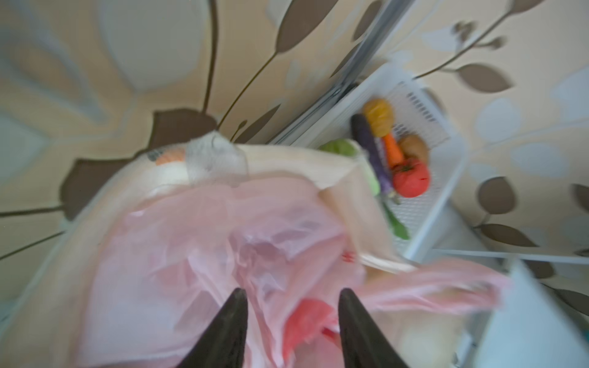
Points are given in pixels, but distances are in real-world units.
point-to-point distance pixel 223,324–pixel 108,82:
128mm
pixel 441,19 depth estimate:
361mm
direct distance pixel 439,57–pixel 344,47:
186mm
farther from camera (pixel 439,57 vs pixel 108,82):
Pixel 439,57
camera range to pixel 223,324:
71mm
